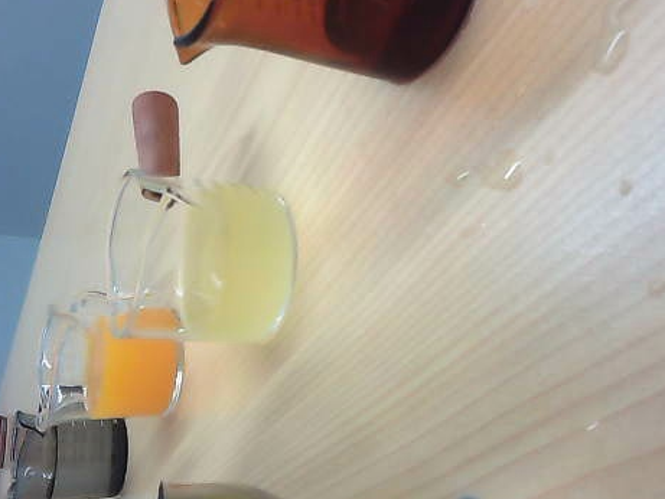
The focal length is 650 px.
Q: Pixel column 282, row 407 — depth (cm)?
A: It's about 23.0 cm away.
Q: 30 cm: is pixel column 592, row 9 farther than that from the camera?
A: No.
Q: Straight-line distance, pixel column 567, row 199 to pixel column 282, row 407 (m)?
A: They're about 0.133 m apart.
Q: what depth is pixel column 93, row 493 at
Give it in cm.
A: Roughly 39.0 cm from the viewpoint.
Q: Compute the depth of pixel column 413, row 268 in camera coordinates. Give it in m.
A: It's about 0.173 m away.
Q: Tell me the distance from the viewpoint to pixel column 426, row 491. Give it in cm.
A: 16.1 cm, roughly.
